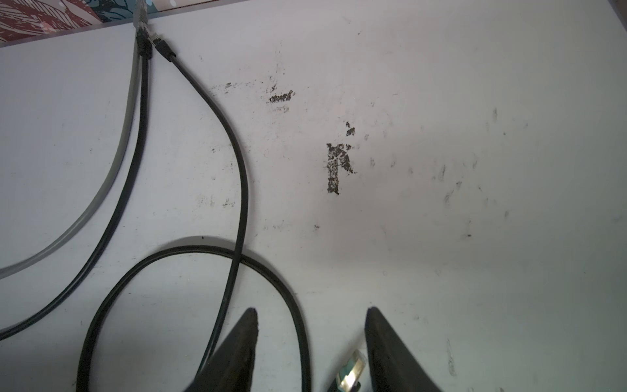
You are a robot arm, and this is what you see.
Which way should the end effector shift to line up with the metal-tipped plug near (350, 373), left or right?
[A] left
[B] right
[B]
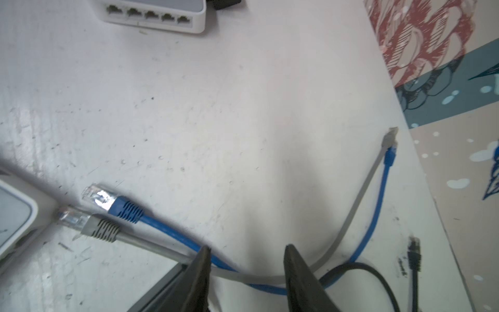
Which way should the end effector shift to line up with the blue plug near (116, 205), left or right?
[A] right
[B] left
[B]
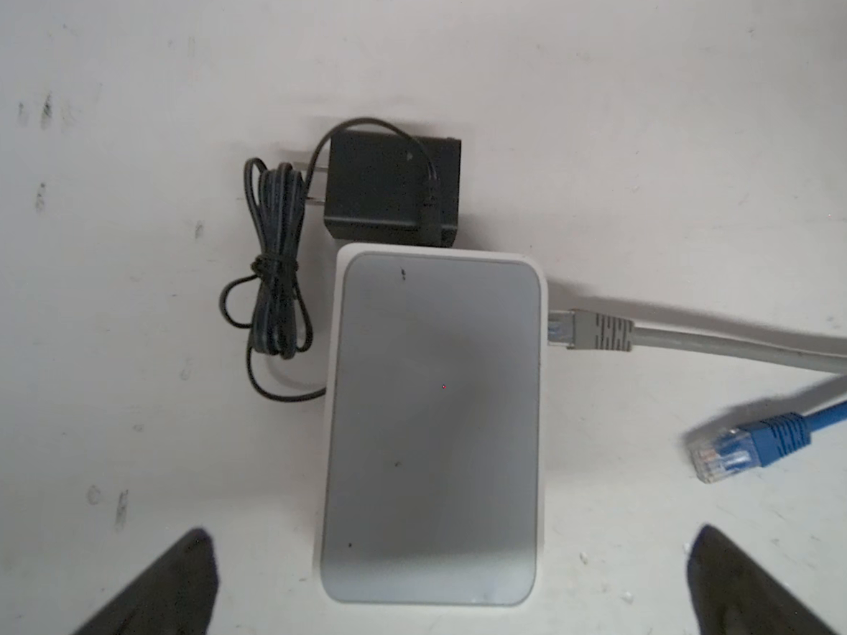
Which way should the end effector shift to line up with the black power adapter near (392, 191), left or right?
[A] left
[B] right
[A]
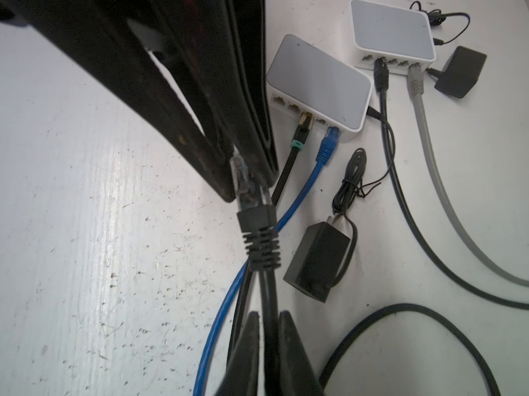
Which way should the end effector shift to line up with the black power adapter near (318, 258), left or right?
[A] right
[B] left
[A]
